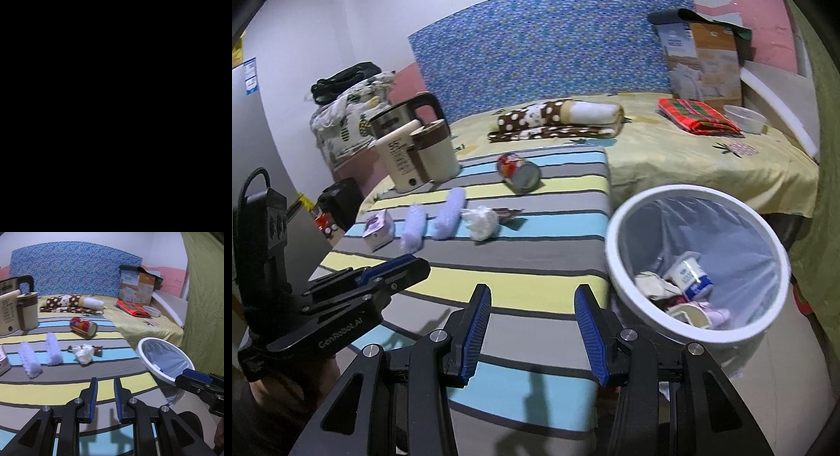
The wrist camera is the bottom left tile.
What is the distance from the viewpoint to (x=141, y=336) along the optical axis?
72.2 centimetres

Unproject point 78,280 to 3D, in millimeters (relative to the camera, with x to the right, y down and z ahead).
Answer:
(-434, -862, 1177)

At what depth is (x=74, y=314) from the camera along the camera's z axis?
0.700 meters

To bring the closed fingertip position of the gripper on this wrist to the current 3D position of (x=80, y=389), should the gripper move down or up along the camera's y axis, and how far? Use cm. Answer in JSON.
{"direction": "down", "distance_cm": 3.9}

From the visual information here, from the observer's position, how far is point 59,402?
142mm

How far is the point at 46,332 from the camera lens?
31.2 centimetres

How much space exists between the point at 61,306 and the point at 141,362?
706mm

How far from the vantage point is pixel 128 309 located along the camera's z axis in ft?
3.091

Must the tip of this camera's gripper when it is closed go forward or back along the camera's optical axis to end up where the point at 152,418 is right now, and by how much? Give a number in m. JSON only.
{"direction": "back", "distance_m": 0.068}

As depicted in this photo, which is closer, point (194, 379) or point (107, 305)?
point (194, 379)

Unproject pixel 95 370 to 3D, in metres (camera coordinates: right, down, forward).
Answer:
(-0.037, 0.057, 0.225)

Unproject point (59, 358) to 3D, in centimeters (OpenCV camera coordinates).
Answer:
(-11.2, 2.9, 20.7)

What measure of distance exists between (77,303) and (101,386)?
0.689 meters

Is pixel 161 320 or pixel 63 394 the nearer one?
pixel 63 394

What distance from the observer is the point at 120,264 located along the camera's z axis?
1237mm

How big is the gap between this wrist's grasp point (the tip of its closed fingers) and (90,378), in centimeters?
8.7

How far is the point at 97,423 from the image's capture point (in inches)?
5.04

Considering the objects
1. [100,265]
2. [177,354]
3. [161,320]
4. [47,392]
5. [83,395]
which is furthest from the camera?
[100,265]

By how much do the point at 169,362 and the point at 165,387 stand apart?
0.184 m

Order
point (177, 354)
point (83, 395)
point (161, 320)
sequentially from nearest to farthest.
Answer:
point (83, 395) → point (177, 354) → point (161, 320)

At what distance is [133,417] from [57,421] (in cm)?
5.7

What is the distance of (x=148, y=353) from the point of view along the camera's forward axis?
0.436 meters

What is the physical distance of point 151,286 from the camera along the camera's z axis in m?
1.170

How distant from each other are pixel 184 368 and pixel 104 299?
1246mm

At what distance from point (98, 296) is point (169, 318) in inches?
38.86

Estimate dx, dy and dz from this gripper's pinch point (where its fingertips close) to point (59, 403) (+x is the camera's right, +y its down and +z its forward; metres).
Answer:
(-0.081, 0.053, 0.014)

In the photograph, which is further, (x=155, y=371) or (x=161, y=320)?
(x=161, y=320)
